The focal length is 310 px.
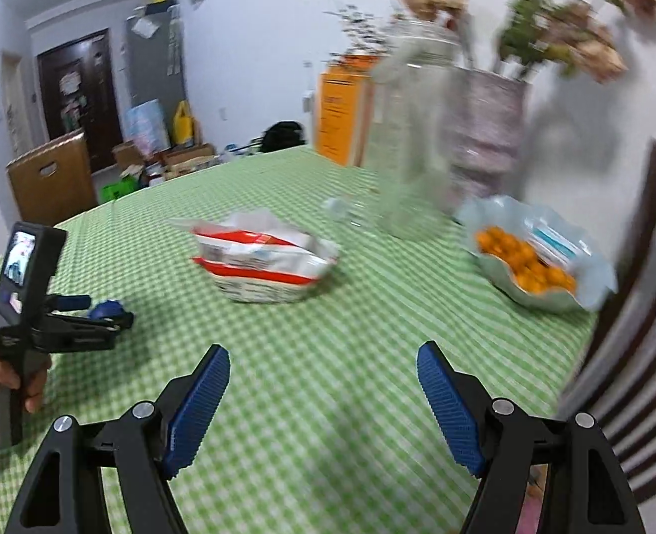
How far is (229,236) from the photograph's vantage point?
28.7cm

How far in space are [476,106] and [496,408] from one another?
0.394 metres

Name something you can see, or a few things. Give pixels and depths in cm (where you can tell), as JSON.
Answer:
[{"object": "flower vase", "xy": [492, 134], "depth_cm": 34.6}, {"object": "glass jar", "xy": [409, 134]}]

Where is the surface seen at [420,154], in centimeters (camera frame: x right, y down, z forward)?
(11.5, -14.1, 35.5)

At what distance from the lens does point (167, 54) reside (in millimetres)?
2038

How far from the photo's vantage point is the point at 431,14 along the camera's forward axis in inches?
12.60

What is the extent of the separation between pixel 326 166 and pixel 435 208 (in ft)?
1.104

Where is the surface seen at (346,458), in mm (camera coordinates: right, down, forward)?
(13, 134, 186)

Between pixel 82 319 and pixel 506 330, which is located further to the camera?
pixel 506 330

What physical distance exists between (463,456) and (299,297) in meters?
0.263

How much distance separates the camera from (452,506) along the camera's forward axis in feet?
0.490

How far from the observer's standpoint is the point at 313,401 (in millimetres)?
226

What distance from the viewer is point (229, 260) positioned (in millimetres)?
290

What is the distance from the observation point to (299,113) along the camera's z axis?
1.003m

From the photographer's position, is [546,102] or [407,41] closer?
[407,41]

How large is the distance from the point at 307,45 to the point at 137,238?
80.5 cm

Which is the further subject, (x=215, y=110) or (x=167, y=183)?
(x=215, y=110)

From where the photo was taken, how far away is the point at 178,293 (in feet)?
1.085
